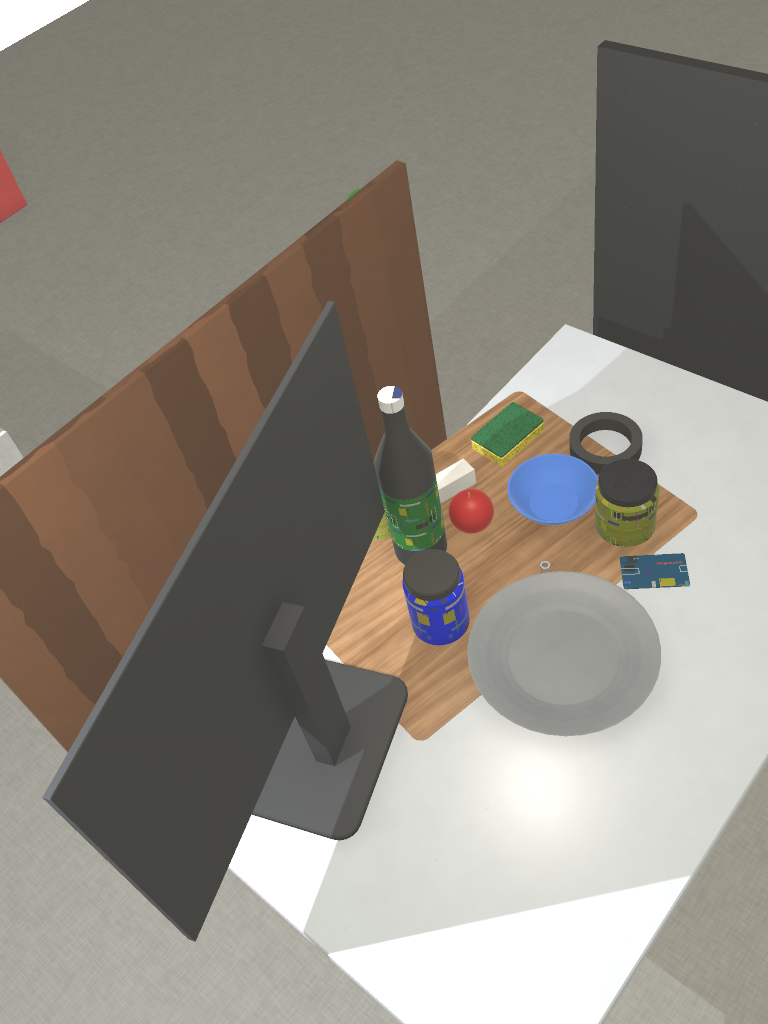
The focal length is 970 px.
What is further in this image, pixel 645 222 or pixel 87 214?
pixel 87 214

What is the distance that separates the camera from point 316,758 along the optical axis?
3.893 feet

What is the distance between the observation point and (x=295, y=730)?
1225mm

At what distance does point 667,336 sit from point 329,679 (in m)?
0.91

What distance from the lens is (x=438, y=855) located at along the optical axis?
43.66 inches

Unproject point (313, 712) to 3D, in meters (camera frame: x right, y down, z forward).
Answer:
(-0.079, 0.224, 1.088)

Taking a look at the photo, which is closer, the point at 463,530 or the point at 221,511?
the point at 221,511

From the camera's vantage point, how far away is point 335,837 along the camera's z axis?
1.13m

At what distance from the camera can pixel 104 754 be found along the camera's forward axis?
2.480 ft

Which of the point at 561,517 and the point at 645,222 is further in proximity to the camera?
the point at 645,222

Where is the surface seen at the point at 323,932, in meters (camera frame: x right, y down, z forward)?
(-0.067, 0.464, 1.074)

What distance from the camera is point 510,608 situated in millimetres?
1287

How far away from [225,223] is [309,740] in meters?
2.95

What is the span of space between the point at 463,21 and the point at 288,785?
4.21 m

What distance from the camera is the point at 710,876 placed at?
6.394 feet

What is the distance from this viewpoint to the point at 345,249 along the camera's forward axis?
1.63 m

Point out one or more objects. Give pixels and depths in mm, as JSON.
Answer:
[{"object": "bowl", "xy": [552, 489], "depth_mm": 1416}, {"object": "bottle", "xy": [407, 482], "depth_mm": 1228}]

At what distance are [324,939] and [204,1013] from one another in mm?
1050
